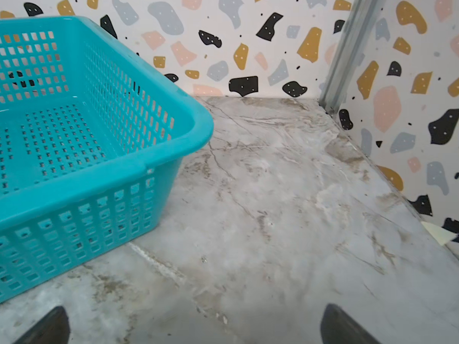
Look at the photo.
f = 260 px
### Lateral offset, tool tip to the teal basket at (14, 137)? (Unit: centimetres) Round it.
22 cm left

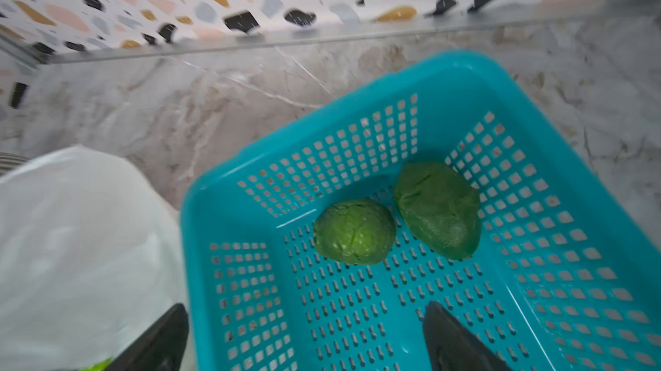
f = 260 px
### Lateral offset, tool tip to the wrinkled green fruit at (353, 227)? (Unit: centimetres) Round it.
4 cm right

